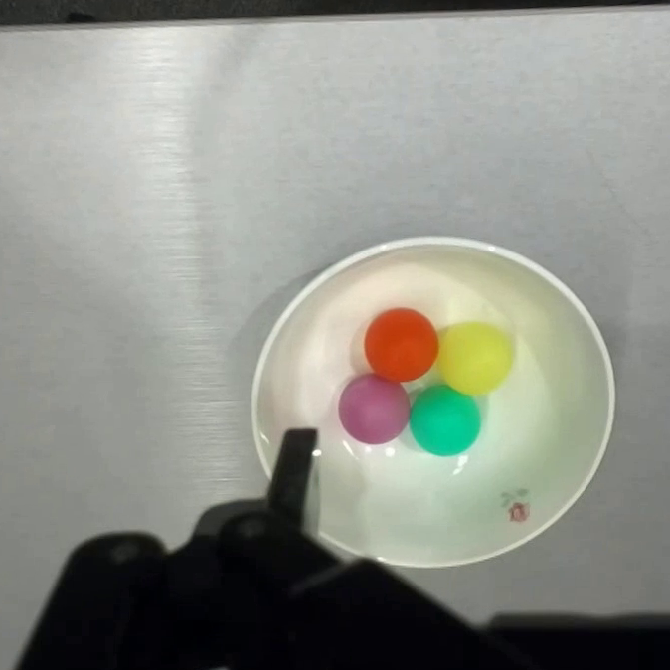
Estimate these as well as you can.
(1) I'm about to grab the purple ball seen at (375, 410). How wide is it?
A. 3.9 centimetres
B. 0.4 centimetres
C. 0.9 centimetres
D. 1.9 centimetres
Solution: A
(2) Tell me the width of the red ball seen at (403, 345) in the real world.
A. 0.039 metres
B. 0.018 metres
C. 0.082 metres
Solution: A
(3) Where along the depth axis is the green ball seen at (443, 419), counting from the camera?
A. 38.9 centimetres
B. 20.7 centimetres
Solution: A
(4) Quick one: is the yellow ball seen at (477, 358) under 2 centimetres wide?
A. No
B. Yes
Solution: A
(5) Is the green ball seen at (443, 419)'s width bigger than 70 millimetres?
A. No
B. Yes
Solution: A
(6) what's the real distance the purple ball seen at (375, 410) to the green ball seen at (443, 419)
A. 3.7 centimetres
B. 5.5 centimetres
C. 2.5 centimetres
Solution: A
